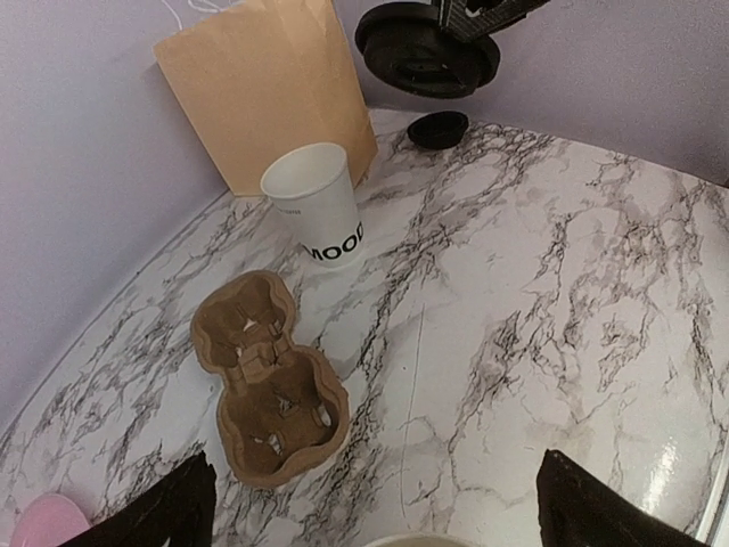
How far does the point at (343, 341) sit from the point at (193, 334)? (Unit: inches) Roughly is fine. about 6 in
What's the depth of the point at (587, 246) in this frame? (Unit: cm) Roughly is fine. about 34 cm
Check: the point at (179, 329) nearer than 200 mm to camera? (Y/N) N
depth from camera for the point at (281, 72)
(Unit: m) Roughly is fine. about 0.37 m
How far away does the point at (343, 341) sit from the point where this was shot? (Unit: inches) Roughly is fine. about 14 in
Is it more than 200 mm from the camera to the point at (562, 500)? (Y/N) N
